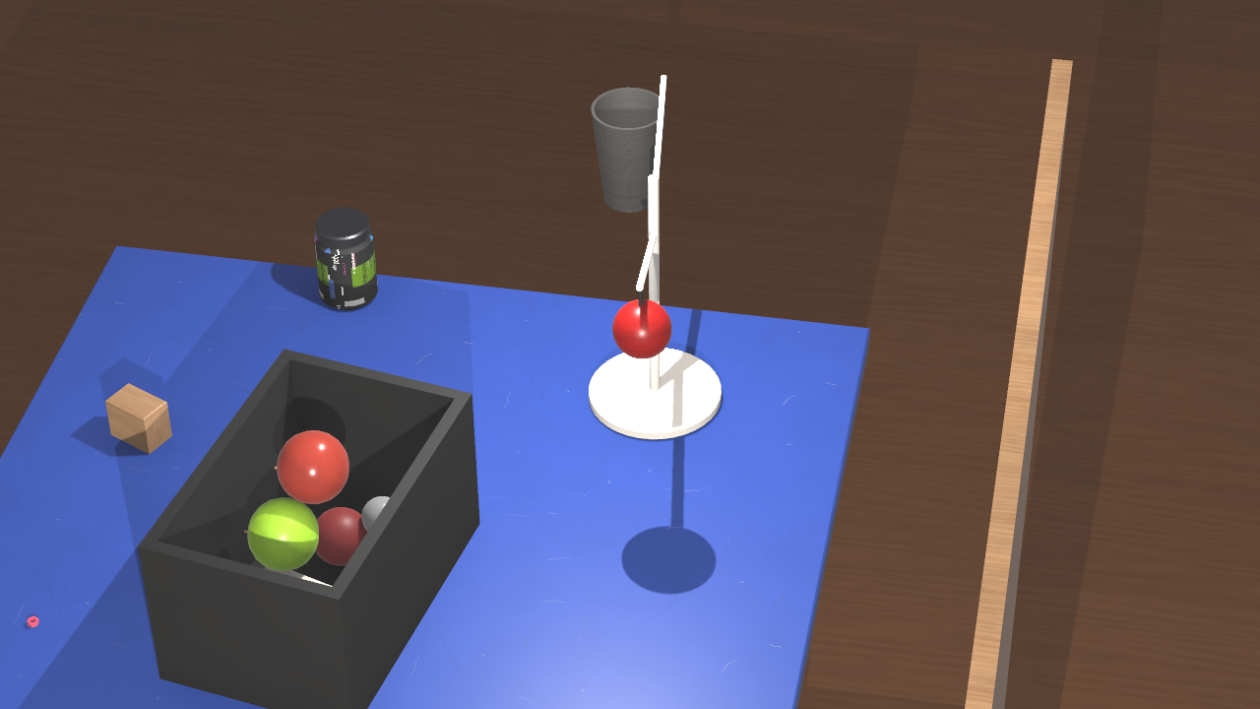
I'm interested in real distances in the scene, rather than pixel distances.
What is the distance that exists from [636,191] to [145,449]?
571 millimetres

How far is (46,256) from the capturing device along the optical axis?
4.680 metres

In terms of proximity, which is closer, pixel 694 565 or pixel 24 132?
pixel 694 565

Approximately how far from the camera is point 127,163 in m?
4.884

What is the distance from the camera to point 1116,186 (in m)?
4.799

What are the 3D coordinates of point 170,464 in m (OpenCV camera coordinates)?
(-0.470, 0.112, 2.876)

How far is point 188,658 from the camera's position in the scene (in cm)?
260.6

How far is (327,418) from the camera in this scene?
2769 mm

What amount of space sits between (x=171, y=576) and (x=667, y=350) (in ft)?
2.198

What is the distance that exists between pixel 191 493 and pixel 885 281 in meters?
2.192

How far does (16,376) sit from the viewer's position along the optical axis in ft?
14.561

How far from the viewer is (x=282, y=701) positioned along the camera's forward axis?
8.513 ft

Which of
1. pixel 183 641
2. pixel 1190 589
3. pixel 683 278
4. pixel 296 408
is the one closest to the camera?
pixel 183 641

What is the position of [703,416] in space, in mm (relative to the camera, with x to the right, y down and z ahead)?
(76, 64, 2905)

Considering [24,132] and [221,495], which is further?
[24,132]

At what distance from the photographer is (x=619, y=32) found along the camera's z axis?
519.2cm

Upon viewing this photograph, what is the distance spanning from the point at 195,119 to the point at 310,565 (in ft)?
7.757
